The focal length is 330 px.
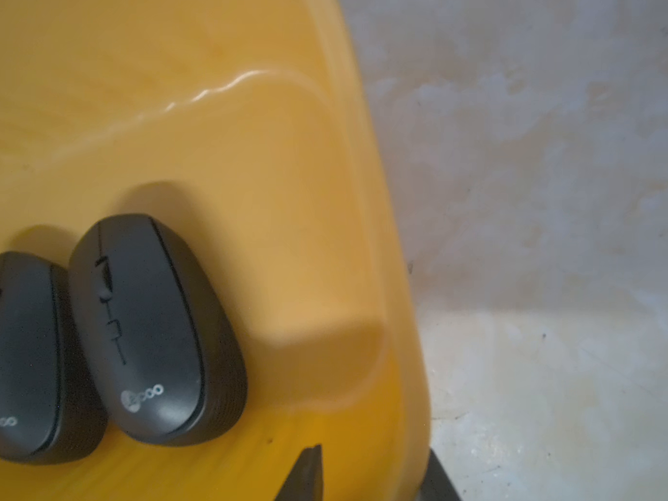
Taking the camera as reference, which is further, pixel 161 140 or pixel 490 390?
pixel 161 140

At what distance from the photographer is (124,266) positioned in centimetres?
14.1

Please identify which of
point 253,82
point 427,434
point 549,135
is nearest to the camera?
point 427,434

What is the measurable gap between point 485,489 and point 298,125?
166 mm

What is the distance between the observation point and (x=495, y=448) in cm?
12.9

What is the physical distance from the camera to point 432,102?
123 mm

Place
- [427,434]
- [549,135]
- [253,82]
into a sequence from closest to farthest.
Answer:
[427,434] → [549,135] → [253,82]

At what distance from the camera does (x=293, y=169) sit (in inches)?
5.47

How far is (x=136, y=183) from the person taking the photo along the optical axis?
6.25 inches

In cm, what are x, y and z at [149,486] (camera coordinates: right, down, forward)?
(-7.6, 9.2, 14.2)

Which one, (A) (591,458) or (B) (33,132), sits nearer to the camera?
(A) (591,458)

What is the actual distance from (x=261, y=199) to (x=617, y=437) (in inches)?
6.76

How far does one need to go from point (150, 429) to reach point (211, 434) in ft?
0.072

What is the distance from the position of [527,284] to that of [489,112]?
0.206ft

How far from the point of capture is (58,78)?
135mm

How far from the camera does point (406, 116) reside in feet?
0.413

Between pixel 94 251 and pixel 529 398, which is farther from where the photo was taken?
pixel 94 251

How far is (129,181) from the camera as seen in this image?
0.160m

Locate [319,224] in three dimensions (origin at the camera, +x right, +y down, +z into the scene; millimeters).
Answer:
(-5, -10, 139)

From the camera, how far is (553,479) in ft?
0.406

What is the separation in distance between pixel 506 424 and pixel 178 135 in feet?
0.593

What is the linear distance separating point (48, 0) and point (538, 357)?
0.198 metres

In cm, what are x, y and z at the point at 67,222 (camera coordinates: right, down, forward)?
(-12.5, -1.2, 17.1)
